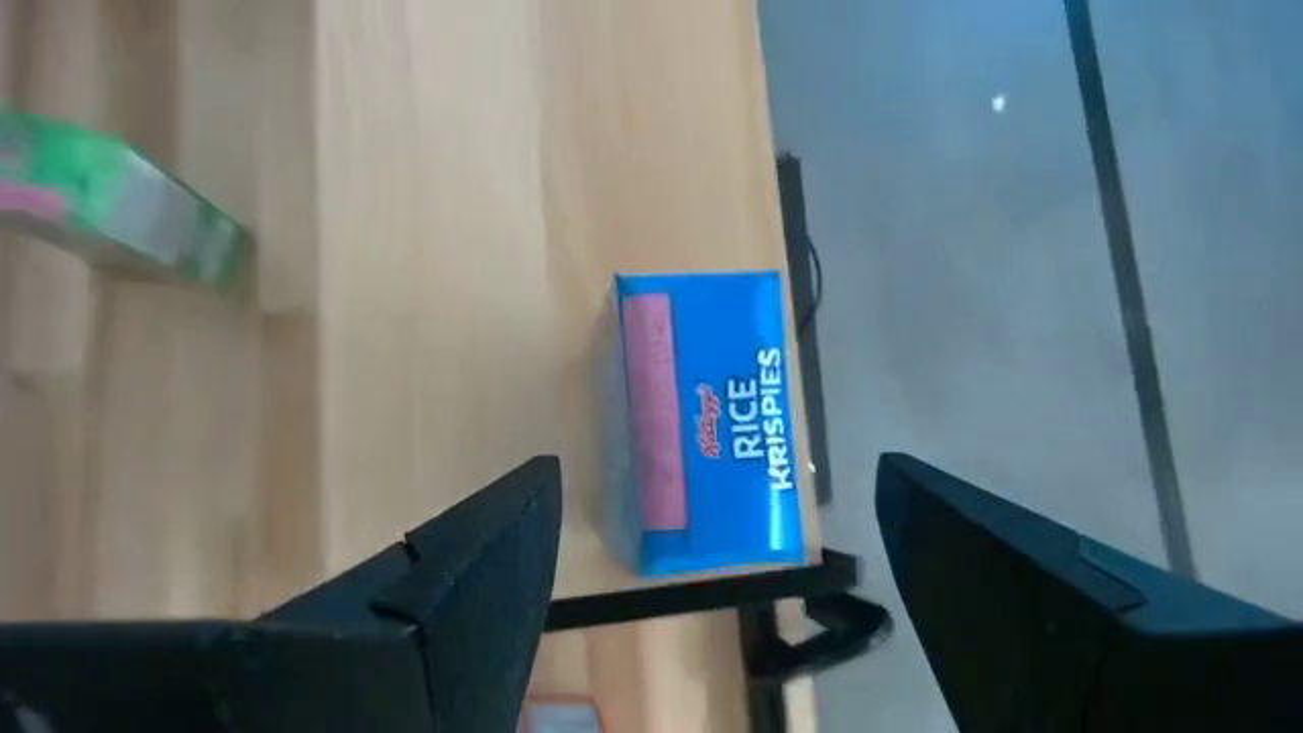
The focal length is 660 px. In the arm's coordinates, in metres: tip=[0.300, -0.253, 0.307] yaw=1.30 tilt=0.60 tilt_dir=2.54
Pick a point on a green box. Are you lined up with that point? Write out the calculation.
Green box: at (92, 200)
Where the gripper would land if it went straight down: (673, 486)
Gap right in the picture ≈ -0.210 m
Gap up in the picture ≈ 0.116 m
Picture right, in the arm's axes = (cos(yaw), sin(yaw)) = (cos(1.30), sin(1.30)) = (0.267, 0.964)
Picture up, in the arm's axes = (-sin(yaw), cos(yaw)) = (-0.964, 0.267)
Move = gap right · picture right + gap up · picture up = -0.210 · (0.267, 0.964) + 0.116 · (-0.964, 0.267) = (-0.168, -0.171) m
Target = tip + move = (0.300, -0.253) + (-0.168, -0.171) = (0.132, -0.424) m
Distance to move = √((-0.168)² + (-0.171)²) = 0.240 m
Lined up (within 0.02 m)? 0.240 ≥ 0.02, so no
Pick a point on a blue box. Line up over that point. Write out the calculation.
Blue box: at (703, 499)
Where the gripper would land if it went straight down: (673, 486)
Gap right in the picture ≈ 0.007 m
Gap up in the picture ≈ -0.003 m
Picture right, in the arm's axes = (cos(yaw), sin(yaw)) = (cos(1.30), sin(1.30)) = (0.267, 0.964)
Picture up, in the arm's axes = (-sin(yaw), cos(yaw)) = (-0.964, 0.267)
Move = gap right · picture right + gap up · picture up = 0.007 · (0.267, 0.964) + (-0.003) · (-0.964, 0.267) = (0.005, 0.006) m
Target = tip + move = (0.300, -0.253) + (0.005, 0.006) = (0.305, -0.247) m
Distance to move = √(0.005² + 0.006²) = 0.008 m
Already lined up (within 0.02 m)? 0.008 < 0.02, so yes
